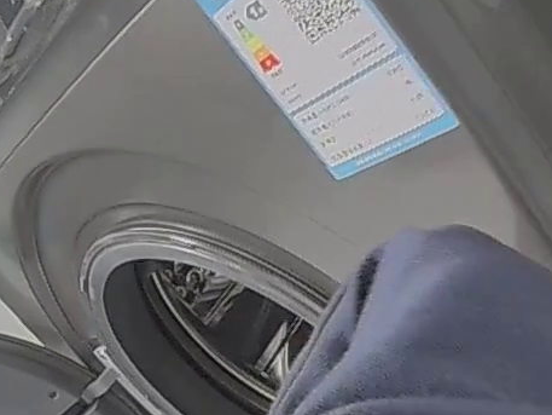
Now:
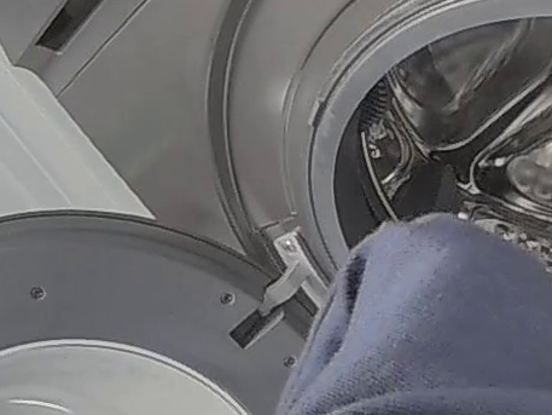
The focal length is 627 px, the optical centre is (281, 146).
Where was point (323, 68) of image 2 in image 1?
[79, 260]
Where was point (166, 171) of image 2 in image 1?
[19, 296]
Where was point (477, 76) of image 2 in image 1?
hidden
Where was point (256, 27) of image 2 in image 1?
[41, 225]
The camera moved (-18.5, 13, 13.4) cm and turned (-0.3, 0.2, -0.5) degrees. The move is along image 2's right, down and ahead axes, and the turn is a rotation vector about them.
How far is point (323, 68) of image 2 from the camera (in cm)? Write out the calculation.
Match in image 1: (79, 260)
Lens distortion: too large to triangulate
Depth by eye ≈ 35.3 cm
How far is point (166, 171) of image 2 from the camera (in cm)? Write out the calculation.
Match in image 1: (19, 296)
Lens distortion: too large to triangulate
Depth by eye ≈ 47.4 cm
